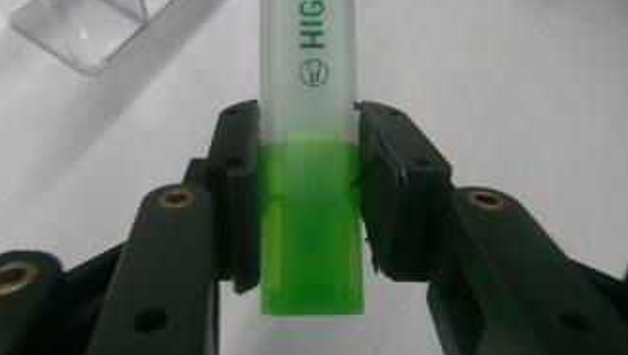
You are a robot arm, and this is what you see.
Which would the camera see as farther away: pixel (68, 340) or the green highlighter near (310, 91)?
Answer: Between pixel (68, 340) and the green highlighter near (310, 91), the more distant from the lens is the green highlighter near (310, 91).
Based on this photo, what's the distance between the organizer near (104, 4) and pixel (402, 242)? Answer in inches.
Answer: distance from the organizer near (104, 4) to pixel (402, 242) is roughly 6.9 inches
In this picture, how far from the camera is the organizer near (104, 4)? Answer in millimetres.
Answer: The camera sees the organizer near (104, 4) at a depth of 182 millimetres.
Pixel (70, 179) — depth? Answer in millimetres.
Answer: Pixel (70, 179) sits 176 millimetres from the camera.
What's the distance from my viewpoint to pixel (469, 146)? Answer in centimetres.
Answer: The distance from the camera to pixel (469, 146) is 22.0 centimetres.
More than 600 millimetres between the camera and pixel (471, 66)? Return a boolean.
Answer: False
